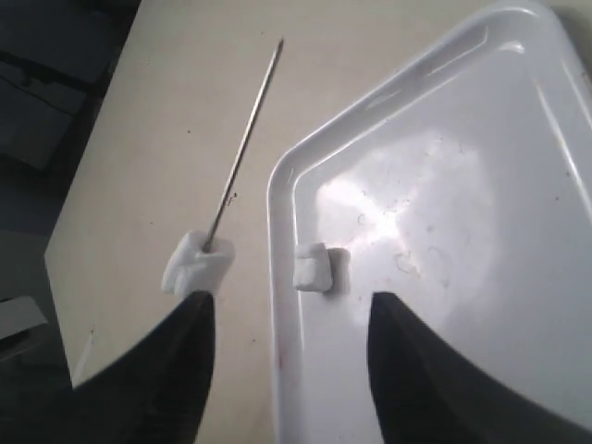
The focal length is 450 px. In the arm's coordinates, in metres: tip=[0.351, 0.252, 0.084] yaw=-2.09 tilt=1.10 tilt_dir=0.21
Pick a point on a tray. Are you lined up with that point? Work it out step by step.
Tray: pixel (442, 190)
Spot straight below the gripper: (485, 344)
Error right in the image: about -0.011 m
Error up in the image: about 0.067 m
Image right, in the arm's axes = (cos(yaw), sin(yaw)) = (cos(-2.09), sin(-2.09)) = (-0.496, -0.868)
Image up, in the arm's axes = (-sin(yaw), cos(yaw)) = (0.868, -0.496)
Move = error right * image right + error up * image up = -0.011 * (-0.496, -0.868) + 0.067 * (0.868, -0.496) = (0.064, -0.024) m
New position = tip + move = (0.351, 0.252) + (0.064, -0.024) = (0.415, 0.228) m
Distance to move = sqrt(0.064^2 + (-0.024)^2) = 0.068 m
Lined up (within 0.02 m)? 0.068 >= 0.02, so no
